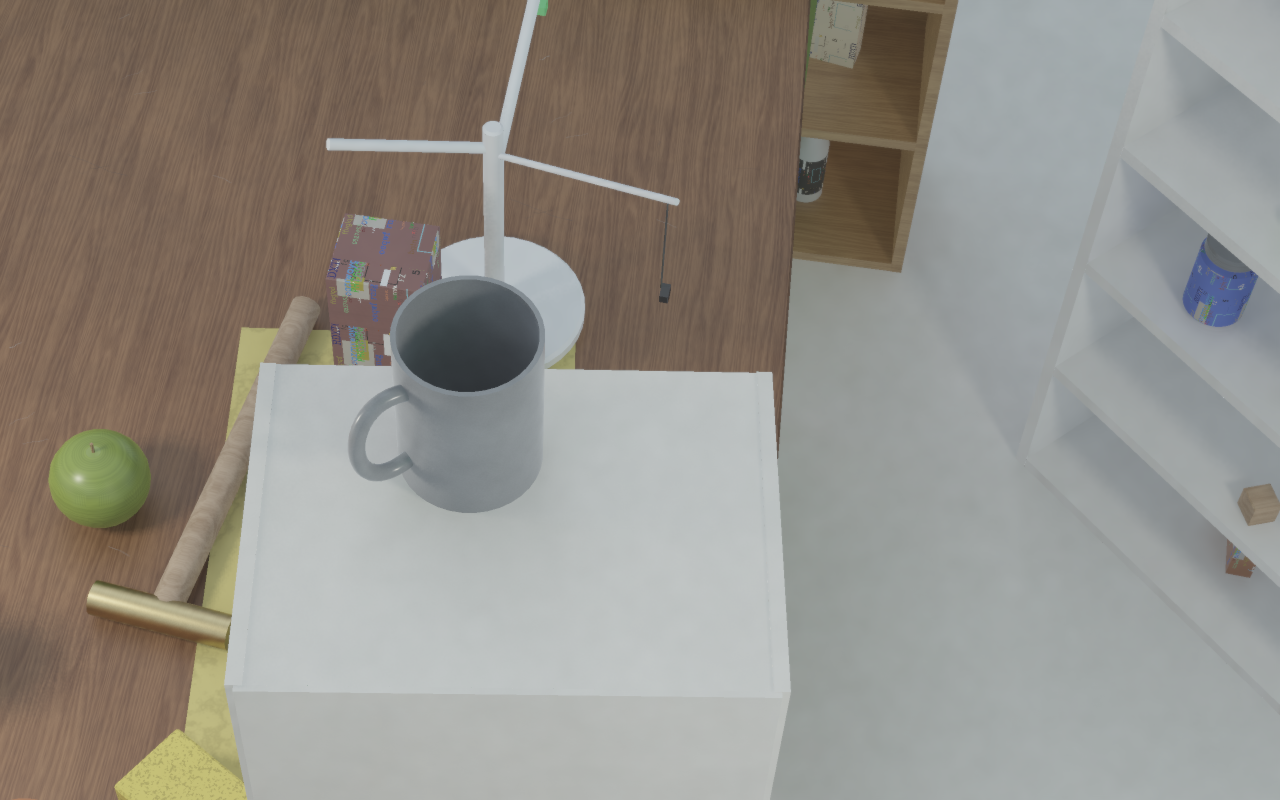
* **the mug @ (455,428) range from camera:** 1.24m
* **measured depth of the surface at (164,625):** 1.70m
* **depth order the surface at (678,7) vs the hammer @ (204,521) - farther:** The surface at (678,7)
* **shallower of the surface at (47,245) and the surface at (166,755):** The surface at (166,755)
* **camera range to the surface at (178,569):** 1.72m
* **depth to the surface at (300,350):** 1.87m
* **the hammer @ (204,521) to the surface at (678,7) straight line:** 0.72m
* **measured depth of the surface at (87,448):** 1.73m
